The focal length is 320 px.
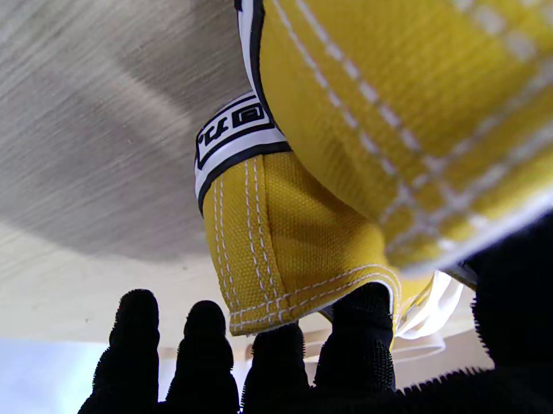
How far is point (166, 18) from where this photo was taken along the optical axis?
0.085 meters

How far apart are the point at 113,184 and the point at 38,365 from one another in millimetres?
738

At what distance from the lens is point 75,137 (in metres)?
0.118

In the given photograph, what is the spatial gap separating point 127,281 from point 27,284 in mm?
70

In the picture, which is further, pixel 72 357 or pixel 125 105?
pixel 72 357

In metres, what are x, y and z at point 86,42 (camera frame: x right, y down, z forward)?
(-0.053, -0.046, 0.088)

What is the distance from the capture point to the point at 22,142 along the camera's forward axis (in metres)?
0.117

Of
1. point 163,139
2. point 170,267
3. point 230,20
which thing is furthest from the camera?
point 170,267

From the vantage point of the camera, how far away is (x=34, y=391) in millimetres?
628

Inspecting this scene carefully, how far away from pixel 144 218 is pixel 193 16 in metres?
0.117

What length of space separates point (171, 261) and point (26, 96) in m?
0.149

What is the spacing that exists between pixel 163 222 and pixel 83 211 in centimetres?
3.9

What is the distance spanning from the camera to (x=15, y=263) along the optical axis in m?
0.205

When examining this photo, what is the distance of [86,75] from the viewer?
0.097 m

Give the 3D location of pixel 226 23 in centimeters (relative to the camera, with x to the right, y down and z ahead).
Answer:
(-1.4, -5.1, 8.7)

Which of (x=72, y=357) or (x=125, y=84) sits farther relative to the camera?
(x=72, y=357)

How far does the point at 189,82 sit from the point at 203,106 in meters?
0.011

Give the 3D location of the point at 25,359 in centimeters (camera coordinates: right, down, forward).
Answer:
(-51.5, 31.3, 64.4)

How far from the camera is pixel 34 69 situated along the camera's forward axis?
93 mm

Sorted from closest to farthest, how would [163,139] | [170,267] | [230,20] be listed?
1. [230,20]
2. [163,139]
3. [170,267]

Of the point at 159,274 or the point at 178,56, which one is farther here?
the point at 159,274

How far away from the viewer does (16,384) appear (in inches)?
24.41

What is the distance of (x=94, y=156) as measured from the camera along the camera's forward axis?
0.127 metres
